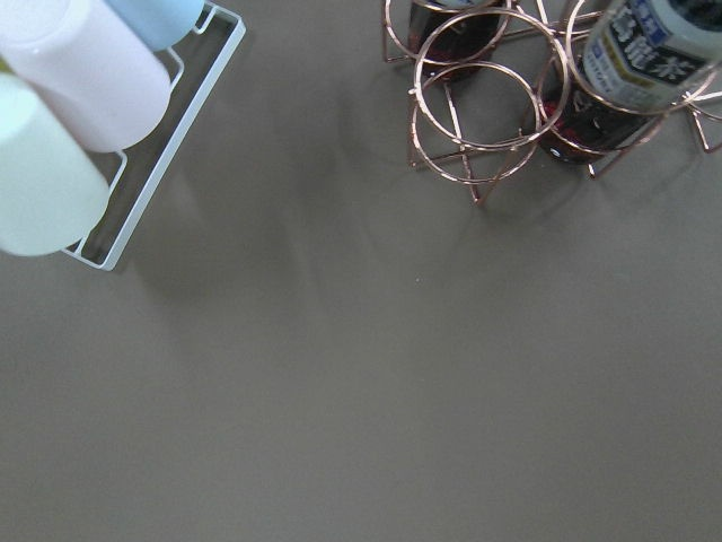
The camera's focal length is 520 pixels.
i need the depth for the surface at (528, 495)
14.5 inches
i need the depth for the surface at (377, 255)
15.8 inches
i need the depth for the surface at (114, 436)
15.5 inches
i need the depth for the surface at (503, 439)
14.7 inches
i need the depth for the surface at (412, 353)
15.3 inches
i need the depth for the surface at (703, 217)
15.3 inches
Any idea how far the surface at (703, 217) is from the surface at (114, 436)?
18.5 inches
